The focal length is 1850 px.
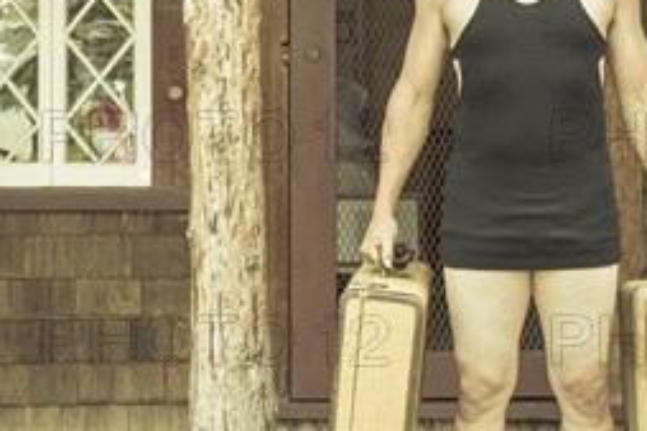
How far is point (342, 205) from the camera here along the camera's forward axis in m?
6.07

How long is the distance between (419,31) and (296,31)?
65.8 inches

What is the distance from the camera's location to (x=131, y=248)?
6127mm

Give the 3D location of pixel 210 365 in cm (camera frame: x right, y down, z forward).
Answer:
(-29, 38, 464)

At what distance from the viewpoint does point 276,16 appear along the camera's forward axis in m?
5.95

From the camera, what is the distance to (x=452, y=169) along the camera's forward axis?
432 cm

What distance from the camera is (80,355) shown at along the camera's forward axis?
20.2 ft

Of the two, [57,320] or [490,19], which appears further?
[57,320]

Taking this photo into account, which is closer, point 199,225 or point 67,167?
point 199,225

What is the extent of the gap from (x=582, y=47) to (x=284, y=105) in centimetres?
192

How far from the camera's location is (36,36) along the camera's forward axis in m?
6.13

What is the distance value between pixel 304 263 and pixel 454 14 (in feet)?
6.25

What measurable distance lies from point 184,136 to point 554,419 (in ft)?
5.03

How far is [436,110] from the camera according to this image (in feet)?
19.9

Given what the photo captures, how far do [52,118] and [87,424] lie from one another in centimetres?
103

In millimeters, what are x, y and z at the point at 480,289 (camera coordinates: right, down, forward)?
(359, 169, 4242)

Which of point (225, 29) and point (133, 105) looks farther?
point (133, 105)

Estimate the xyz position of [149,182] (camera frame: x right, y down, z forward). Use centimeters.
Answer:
(-58, -11, 614)

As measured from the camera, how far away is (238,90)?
460cm

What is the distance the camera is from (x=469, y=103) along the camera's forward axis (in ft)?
13.9

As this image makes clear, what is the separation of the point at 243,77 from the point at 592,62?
2.95 feet
